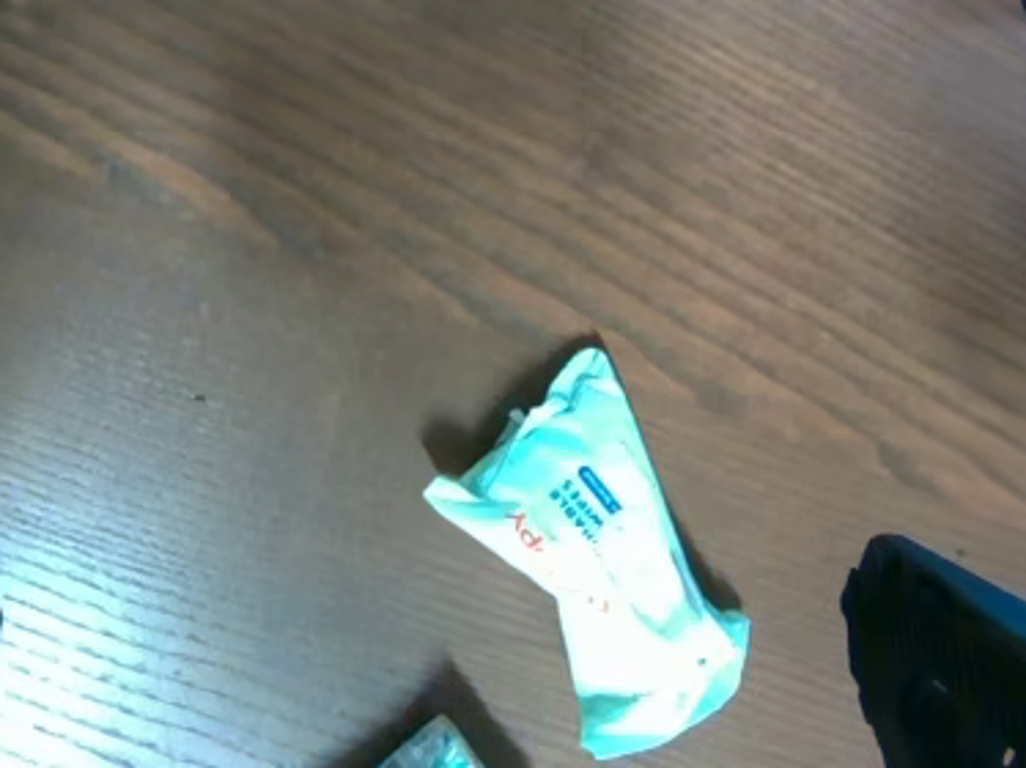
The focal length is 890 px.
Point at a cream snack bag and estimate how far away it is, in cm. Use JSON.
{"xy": [561, 506], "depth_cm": 27.6}
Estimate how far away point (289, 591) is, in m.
0.292
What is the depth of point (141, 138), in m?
0.291
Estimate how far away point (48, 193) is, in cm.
28.4
